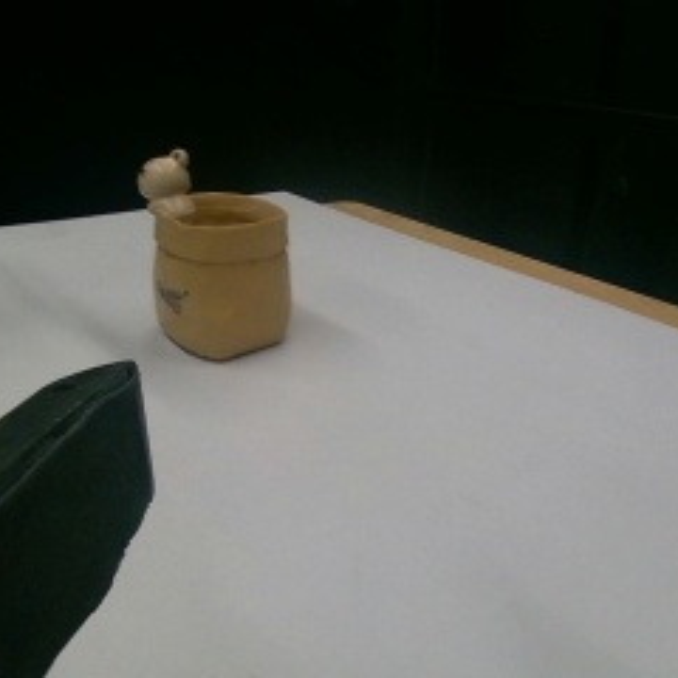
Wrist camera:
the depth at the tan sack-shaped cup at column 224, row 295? Seen from the camera, the tan sack-shaped cup at column 224, row 295 lies at a depth of 32.7 cm.
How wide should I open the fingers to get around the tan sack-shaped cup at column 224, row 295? The tan sack-shaped cup at column 224, row 295 has a width of 7.2 cm.
